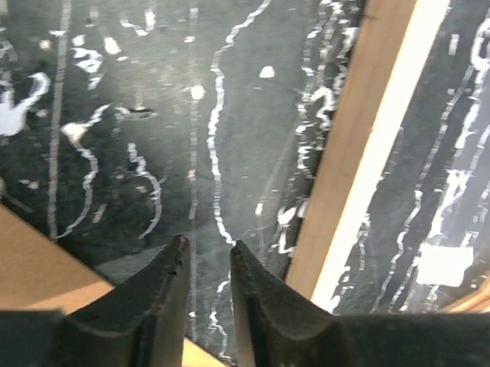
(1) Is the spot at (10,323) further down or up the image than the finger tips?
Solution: down
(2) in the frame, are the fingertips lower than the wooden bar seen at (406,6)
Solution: yes
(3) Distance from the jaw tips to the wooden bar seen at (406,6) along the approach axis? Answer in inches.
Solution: 1.8
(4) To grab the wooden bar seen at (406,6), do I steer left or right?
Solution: right
